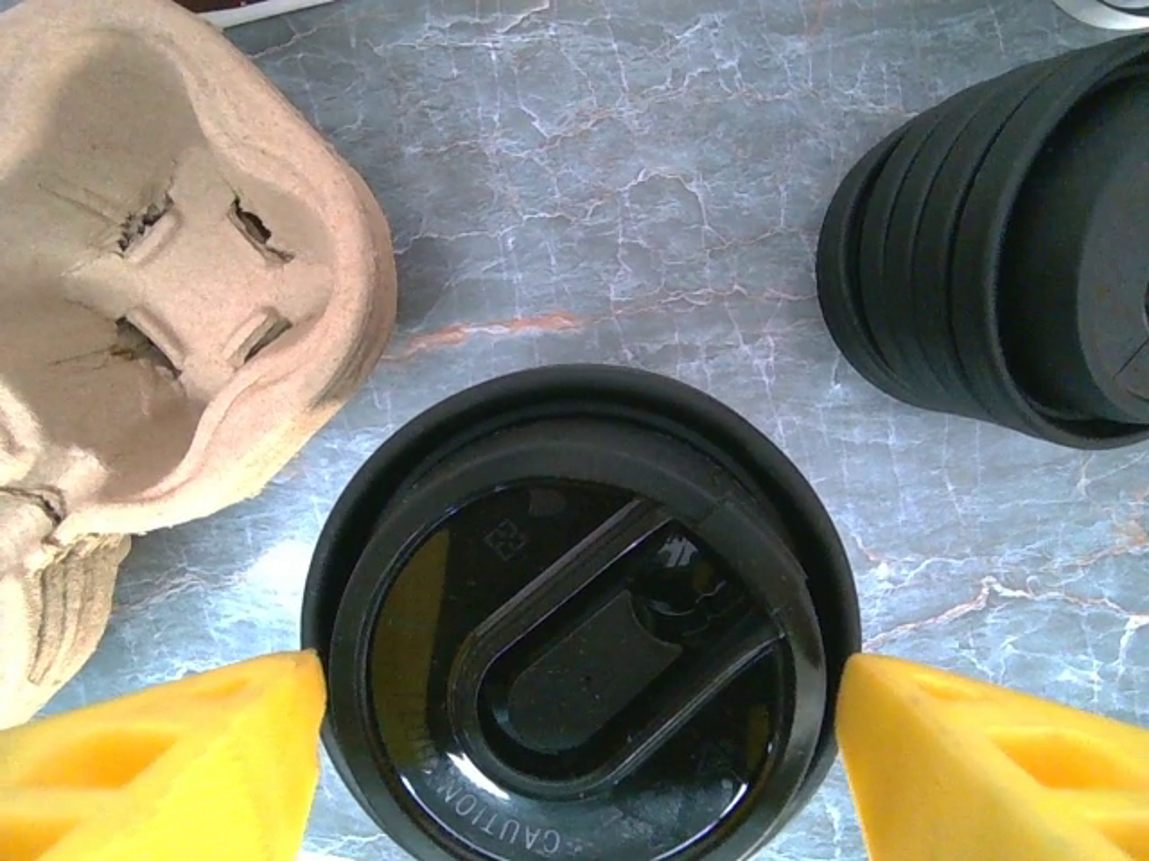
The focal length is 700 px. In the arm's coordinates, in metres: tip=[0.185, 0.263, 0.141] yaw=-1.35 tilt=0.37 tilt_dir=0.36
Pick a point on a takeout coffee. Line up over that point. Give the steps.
Takeout coffee: at (578, 610)
Spot straight below the gripper: (586, 671)
Gap right in the image ≈ -0.001 m
Gap up in the image ≈ 0.009 m
Image right, in the arm's axes = (cos(yaw), sin(yaw)) = (cos(-1.35), sin(-1.35)) = (0.219, -0.976)
Image up, in the arm's axes = (-sin(yaw), cos(yaw)) = (0.976, 0.219)
Move = gap right × image right + gap up × image up = -0.001 × (0.219, -0.976) + 0.009 × (0.976, 0.219) = (0.009, 0.003) m
Target = tip + move = (0.185, 0.263) + (0.009, 0.003) = (0.194, 0.266) m
Length of the move = √(0.009² + 0.003²) = 0.009 m
Lined up to begin with (within 0.02 m)? 0.009 < 0.02, so yes
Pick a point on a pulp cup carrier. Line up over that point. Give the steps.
Pulp cup carrier: at (173, 269)
Spot straight below the gripper: (586, 671)
Gap right in the image ≈ -0.119 m
Gap up in the image ≈ 0.070 m
Image right, in the arm's axes = (cos(yaw), sin(yaw)) = (cos(-1.35), sin(-1.35)) = (0.219, -0.976)
Image up, in the arm's axes = (-sin(yaw), cos(yaw)) = (0.976, 0.219)
Move = gap right × image right + gap up × image up = -0.119 × (0.219, -0.976) + 0.070 × (0.976, 0.219) = (0.042, 0.131) m
Target = tip + move = (0.185, 0.263) + (0.042, 0.131) = (0.227, 0.394) m
Length of the move = √(0.042² + 0.131²) = 0.138 m
Lined up to begin with (within 0.02 m)? 0.138 ≥ 0.02, so no
